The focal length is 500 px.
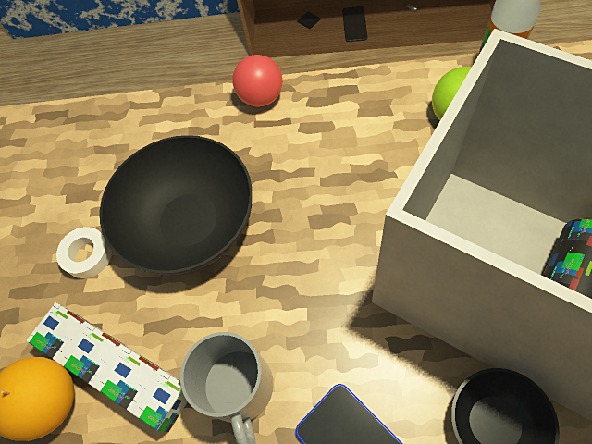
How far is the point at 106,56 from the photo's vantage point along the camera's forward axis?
5.721 ft

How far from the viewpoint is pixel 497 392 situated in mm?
493

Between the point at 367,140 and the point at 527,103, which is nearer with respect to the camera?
the point at 527,103

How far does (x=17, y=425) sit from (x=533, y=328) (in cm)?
46.6

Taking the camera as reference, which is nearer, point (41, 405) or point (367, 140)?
point (41, 405)

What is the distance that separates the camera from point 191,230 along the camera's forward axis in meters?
0.606

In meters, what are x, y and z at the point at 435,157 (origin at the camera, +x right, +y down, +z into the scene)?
(0.109, -0.050, 0.387)

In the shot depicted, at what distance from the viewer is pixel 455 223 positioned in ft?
1.901

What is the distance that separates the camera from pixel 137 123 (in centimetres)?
69.1

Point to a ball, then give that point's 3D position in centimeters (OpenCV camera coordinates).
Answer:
(257, 80), at (-4.9, -17.9, 62.8)

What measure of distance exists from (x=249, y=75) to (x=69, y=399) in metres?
0.422

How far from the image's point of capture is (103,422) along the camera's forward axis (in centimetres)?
52.2

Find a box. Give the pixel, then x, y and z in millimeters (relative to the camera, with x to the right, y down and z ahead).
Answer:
(110, 367), at (-190, 150, 509)

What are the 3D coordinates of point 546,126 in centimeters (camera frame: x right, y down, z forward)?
(23.5, -9.0, 46.5)

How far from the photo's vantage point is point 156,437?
51.1 cm

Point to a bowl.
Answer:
[503, 410]

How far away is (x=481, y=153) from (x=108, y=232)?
1.404 feet

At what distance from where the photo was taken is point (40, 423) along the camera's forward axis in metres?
0.475

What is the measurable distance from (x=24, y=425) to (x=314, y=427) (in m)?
0.276

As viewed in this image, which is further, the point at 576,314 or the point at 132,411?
the point at 132,411
